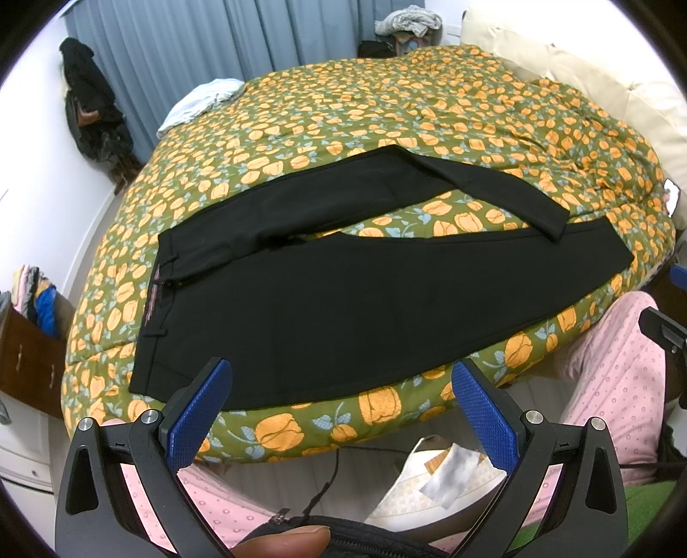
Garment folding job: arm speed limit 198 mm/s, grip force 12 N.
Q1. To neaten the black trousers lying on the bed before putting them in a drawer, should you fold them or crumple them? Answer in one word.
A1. Fold

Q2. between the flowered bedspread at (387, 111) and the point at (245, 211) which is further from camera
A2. The flowered bedspread at (387, 111).

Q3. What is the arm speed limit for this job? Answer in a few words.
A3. 198 mm/s

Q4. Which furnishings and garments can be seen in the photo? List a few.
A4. bed, curtain, trousers, dark jacket

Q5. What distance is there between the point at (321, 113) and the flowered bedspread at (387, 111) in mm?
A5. Roughly 211 mm.

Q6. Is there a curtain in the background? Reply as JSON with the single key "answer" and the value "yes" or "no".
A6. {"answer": "yes"}

